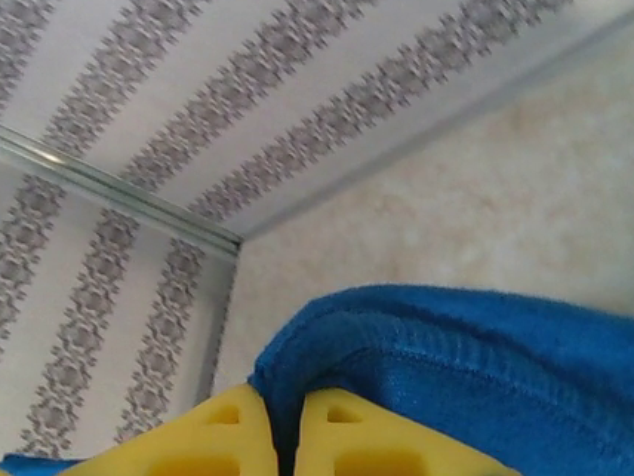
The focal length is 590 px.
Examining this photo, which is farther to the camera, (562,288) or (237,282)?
(237,282)

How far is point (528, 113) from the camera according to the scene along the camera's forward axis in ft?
1.985

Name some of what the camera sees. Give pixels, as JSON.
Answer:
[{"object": "blue hem", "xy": [508, 375]}]

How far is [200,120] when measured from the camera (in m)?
0.801

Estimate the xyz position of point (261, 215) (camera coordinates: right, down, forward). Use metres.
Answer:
(-0.097, -0.040, 1.004)

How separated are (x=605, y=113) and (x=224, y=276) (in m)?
0.715

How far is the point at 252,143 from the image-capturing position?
2.727 ft

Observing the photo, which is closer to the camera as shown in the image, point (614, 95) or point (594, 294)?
point (594, 294)

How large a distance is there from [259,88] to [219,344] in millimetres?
454

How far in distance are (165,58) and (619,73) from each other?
0.495 meters

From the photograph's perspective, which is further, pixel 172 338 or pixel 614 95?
pixel 172 338

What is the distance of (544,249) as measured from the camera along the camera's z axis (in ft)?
1.735

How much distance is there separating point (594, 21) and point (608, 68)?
0.063m

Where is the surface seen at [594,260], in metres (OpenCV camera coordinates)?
(0.223, 0.017, 0.488)

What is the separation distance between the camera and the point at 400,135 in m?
0.767

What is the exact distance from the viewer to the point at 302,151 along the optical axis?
2.739ft

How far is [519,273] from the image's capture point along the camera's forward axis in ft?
1.775

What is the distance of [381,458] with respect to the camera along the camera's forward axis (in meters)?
0.073
